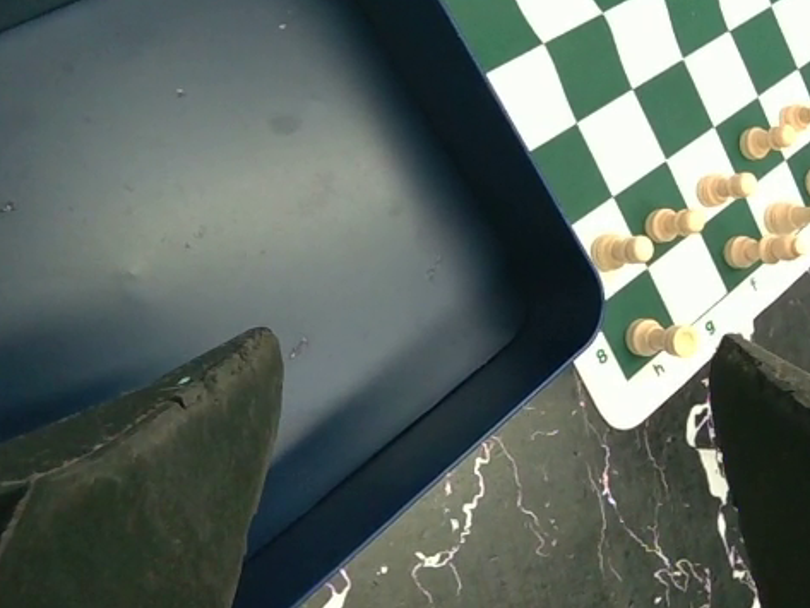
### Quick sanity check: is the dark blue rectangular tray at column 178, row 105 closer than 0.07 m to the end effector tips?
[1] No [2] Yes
1

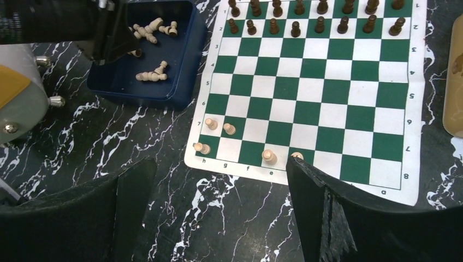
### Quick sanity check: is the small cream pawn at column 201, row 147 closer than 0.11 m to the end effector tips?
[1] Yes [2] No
2

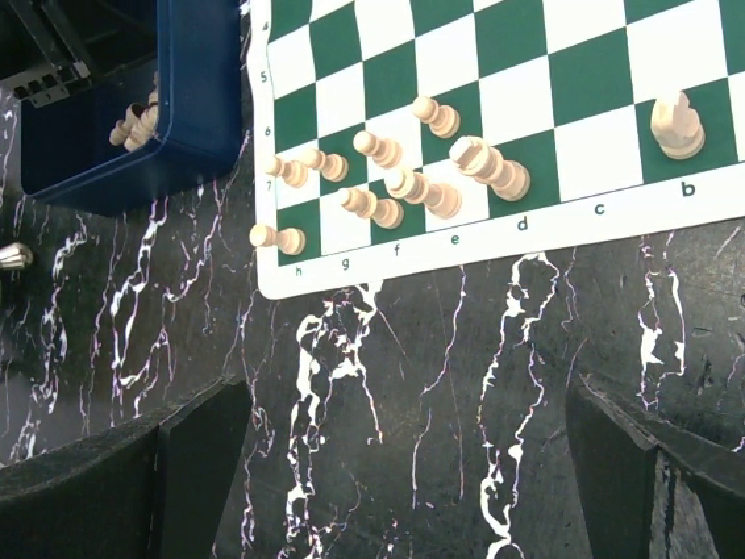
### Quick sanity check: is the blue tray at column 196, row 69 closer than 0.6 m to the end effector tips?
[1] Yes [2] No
1

